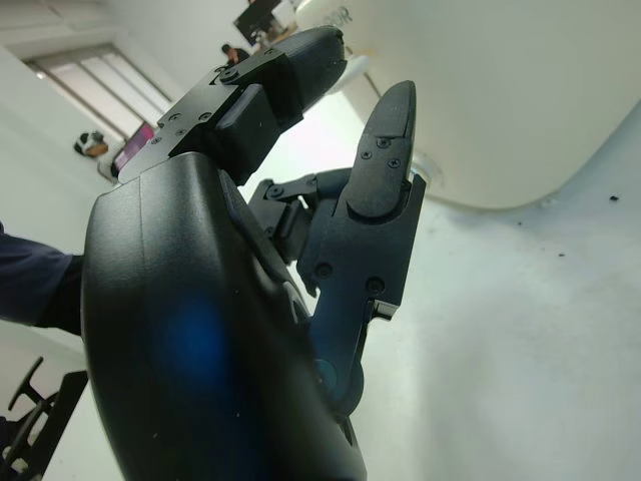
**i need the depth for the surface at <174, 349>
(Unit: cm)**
Roughly 5.2 centimeters.

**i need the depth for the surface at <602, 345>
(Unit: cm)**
Roughly 12.3 centimeters.

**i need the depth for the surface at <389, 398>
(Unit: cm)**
Roughly 17.1 centimeters.

